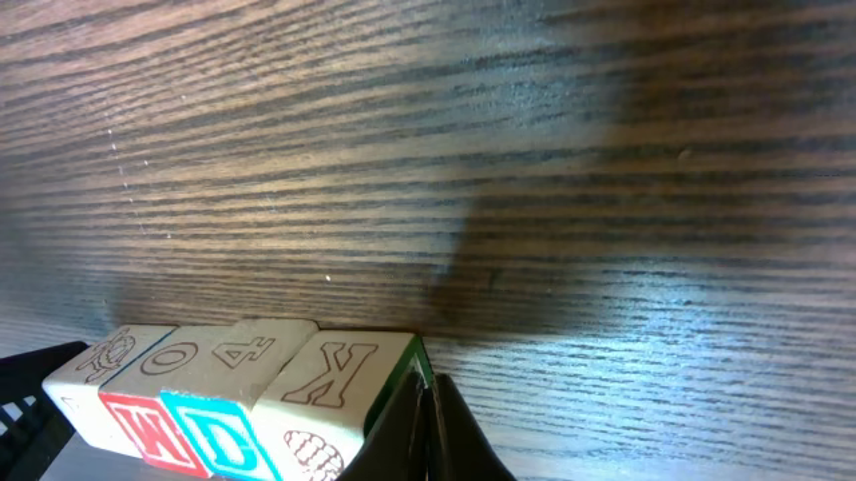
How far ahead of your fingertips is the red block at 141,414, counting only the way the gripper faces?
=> 1.5 cm
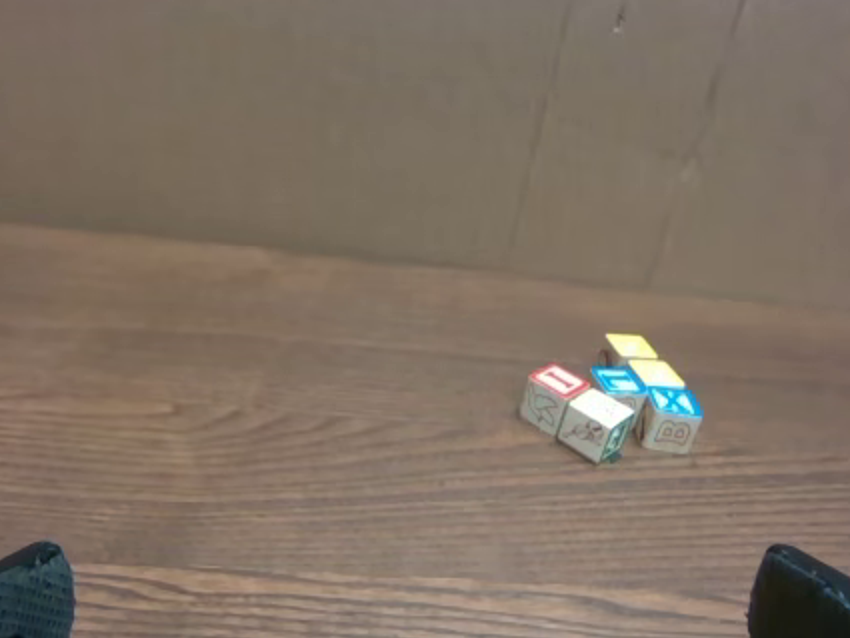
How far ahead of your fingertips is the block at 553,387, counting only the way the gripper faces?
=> 28.4 cm
